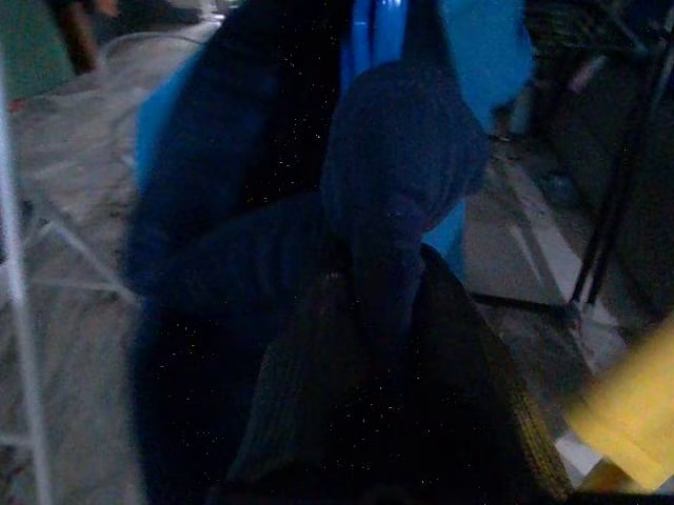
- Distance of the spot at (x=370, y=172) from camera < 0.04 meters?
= no
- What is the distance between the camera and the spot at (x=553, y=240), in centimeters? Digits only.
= 107.2
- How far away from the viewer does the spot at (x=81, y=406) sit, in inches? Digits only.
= 30.2
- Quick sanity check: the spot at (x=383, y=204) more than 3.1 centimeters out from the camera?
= yes
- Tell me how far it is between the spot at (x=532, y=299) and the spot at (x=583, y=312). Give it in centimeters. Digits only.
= 10.4
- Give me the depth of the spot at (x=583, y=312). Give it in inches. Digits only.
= 35.8
